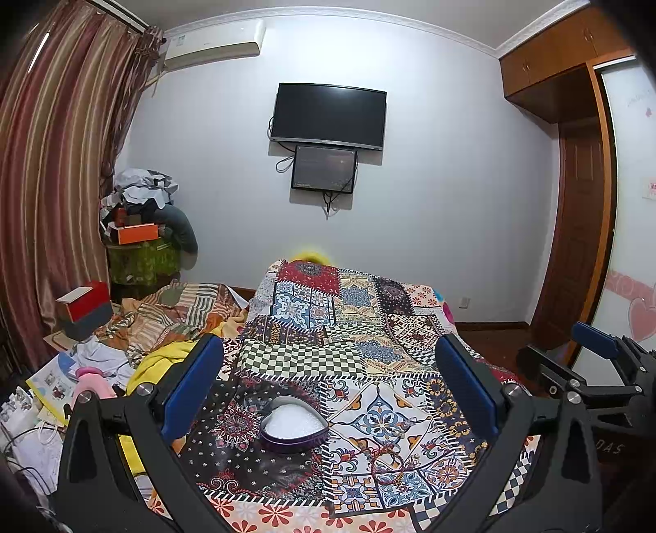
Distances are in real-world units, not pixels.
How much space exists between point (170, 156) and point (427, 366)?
2.06m

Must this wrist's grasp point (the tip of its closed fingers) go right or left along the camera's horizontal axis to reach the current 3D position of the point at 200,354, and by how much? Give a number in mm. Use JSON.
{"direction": "left", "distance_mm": 52}

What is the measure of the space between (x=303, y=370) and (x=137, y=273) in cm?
143.8

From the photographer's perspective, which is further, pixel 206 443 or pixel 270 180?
pixel 270 180

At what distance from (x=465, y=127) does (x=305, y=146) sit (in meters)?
1.20

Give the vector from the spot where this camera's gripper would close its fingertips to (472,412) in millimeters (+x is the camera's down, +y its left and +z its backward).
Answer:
(19, -53, 61)

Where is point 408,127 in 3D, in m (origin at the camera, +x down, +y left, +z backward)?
(-0.946, -0.551, -1.496)

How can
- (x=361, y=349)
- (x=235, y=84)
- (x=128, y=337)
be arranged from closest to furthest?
(x=361, y=349) < (x=128, y=337) < (x=235, y=84)

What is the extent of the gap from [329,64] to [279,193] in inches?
40.48

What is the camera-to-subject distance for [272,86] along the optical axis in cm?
142.1

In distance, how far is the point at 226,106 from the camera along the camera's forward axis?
1.45m

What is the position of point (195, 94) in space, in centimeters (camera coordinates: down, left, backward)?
(-130.6, 103.0, -141.3)

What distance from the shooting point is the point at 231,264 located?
1749mm

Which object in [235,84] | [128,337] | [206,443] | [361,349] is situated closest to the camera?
[206,443]

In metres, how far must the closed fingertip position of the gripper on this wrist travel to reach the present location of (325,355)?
0.41

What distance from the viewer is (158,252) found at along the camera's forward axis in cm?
137.7

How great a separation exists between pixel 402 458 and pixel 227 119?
1.97 meters

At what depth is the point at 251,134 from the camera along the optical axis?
1.51 metres

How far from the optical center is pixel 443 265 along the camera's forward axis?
5.746 feet

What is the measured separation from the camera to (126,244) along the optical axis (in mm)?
1195

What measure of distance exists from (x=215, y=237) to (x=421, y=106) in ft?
5.78

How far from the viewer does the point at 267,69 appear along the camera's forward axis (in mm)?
1381

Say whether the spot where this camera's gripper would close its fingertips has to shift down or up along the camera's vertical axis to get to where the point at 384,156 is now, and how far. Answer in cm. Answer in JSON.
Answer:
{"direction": "up", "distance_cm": 75.8}

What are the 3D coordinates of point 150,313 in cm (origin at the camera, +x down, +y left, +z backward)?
(19.4, 71.2, -80.8)

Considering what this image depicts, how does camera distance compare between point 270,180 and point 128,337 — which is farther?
point 270,180

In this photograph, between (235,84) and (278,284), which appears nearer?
(278,284)

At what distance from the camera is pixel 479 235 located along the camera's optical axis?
66.30 inches
